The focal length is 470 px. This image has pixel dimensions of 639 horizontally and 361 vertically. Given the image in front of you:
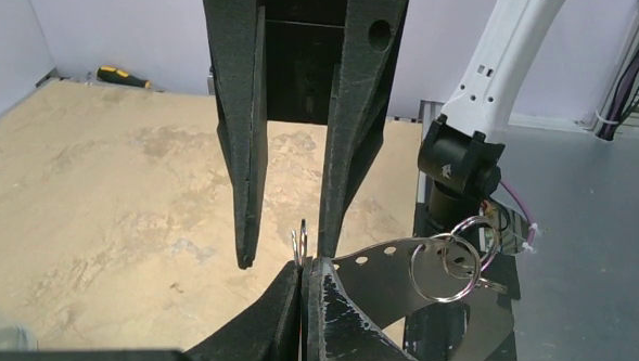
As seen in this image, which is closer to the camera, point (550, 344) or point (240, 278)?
point (550, 344)

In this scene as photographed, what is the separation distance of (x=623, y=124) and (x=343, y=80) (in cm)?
81.4

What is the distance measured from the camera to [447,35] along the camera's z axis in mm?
746

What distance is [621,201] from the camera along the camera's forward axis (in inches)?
25.03

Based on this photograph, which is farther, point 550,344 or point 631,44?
point 631,44

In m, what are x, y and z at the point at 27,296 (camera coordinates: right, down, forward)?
(-0.324, 0.129, 0.522)

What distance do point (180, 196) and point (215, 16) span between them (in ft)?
1.732

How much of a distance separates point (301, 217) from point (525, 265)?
285mm

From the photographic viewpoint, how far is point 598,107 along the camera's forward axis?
756mm

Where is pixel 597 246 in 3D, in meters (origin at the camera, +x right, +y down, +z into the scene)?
(0.350, 0.083, 0.571)

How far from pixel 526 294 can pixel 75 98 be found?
2.635 ft

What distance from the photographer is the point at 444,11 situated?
724 mm

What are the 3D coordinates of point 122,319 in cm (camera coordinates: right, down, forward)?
(-21.0, 14.8, 49.8)

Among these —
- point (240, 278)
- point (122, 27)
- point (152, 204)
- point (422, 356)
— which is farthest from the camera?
point (122, 27)

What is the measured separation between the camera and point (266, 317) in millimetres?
98

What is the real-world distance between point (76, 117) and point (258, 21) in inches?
30.14

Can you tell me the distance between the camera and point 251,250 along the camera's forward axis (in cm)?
15.6

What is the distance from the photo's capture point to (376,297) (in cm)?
15.0

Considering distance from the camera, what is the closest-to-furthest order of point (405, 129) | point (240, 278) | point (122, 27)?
point (240, 278), point (405, 129), point (122, 27)

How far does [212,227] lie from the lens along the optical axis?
23.74 inches

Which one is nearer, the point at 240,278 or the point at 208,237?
the point at 240,278

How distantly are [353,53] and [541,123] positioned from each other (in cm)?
73.2

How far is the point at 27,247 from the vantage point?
577mm
